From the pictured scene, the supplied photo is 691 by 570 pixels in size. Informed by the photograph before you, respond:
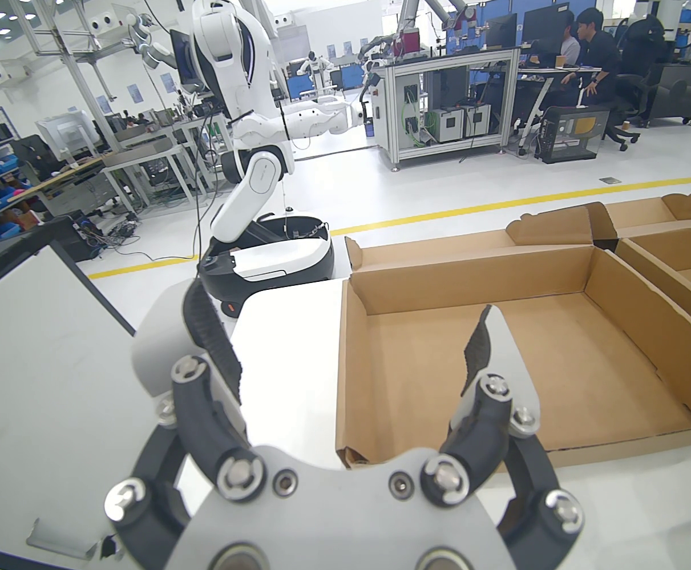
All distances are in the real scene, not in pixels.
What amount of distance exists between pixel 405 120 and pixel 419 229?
145.5 centimetres

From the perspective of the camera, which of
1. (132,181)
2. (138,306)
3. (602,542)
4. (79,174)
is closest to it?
(602,542)

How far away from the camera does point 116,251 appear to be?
263.1 centimetres

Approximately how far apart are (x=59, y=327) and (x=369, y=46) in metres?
4.532

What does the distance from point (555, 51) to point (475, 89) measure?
3.253 ft

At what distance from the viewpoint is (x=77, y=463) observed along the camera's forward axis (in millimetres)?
305

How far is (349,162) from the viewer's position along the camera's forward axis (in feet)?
10.876

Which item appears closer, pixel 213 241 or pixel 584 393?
pixel 584 393

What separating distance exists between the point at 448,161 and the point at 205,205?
272.5 cm

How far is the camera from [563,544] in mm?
54

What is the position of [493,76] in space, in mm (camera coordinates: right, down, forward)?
(1544, -2179, 2778)

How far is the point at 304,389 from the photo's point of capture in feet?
1.072

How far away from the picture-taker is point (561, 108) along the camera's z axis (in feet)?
7.647

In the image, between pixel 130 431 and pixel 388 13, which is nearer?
pixel 130 431

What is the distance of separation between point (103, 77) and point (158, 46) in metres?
2.922

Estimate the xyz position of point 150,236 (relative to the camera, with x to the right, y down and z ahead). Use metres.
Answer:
(-2.034, -0.508, 2.756)

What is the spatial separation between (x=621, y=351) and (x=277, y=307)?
44.2 cm

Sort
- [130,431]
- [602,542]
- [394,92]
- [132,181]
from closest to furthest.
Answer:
[602,542]
[130,431]
[394,92]
[132,181]

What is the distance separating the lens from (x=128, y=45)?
2889mm

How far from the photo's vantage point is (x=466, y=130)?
275.9 centimetres

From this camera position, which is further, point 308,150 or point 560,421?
point 308,150

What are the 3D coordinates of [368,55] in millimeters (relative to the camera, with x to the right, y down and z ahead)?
(310, -3050, 3569)

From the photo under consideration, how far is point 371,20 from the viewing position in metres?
4.150
